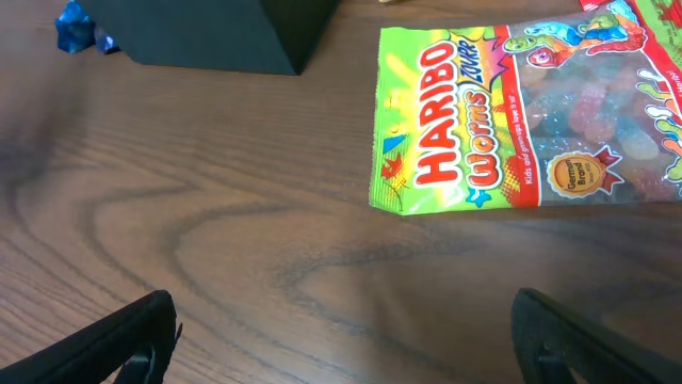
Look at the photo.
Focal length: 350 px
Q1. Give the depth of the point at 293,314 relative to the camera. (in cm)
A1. 19.1 cm

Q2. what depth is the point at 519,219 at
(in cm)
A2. 18.3 cm

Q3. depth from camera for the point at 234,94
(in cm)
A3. 29.4 cm

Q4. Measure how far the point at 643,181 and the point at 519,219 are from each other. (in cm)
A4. 5.9 cm

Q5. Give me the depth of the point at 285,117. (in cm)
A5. 26.4 cm

